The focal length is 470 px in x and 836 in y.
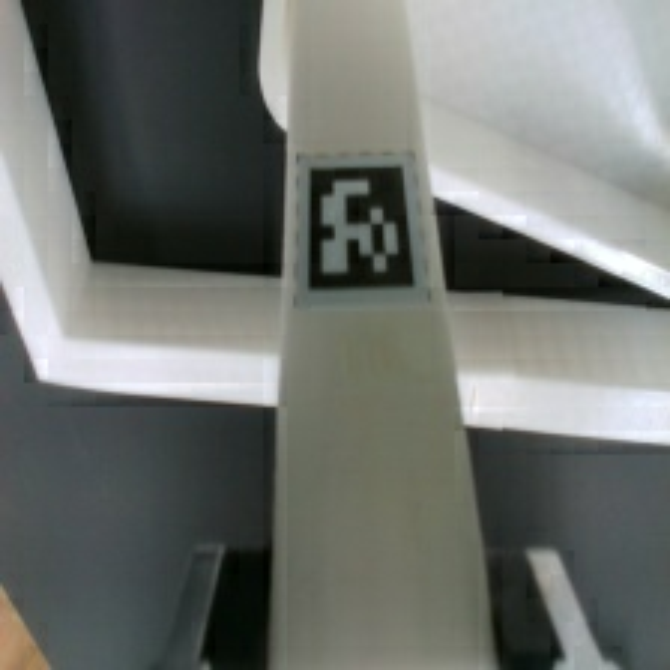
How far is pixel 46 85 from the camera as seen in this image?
0.199 m

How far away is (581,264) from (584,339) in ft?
0.064

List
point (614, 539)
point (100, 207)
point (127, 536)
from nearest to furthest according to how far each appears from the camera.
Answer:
point (100, 207), point (614, 539), point (127, 536)

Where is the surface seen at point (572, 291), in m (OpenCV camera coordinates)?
(0.111, -0.010, 0.225)

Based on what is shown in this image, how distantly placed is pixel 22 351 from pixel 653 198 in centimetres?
32.3

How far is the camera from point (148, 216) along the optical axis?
22.4cm

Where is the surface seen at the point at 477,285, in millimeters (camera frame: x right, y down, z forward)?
(66, -12, 227)

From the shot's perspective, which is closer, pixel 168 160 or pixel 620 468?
pixel 168 160

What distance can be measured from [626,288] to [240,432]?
8.29 inches

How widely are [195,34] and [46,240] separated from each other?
8.5 centimetres

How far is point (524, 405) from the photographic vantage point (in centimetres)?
21.5

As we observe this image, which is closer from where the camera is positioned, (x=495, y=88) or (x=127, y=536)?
(x=495, y=88)

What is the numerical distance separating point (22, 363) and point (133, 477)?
7.6 centimetres

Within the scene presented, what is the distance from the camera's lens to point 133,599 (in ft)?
1.279

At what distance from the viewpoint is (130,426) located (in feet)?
0.964

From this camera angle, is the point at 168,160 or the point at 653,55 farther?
the point at 168,160

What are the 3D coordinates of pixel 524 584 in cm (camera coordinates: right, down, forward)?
(3.1, 2.4, 8.0)

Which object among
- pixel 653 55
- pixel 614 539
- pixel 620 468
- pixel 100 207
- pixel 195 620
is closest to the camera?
pixel 195 620

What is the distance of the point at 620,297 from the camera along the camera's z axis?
224mm

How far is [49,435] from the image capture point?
0.996ft

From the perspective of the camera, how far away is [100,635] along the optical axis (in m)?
0.422

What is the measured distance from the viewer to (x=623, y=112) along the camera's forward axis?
0.597ft

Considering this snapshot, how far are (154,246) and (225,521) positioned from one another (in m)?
0.140
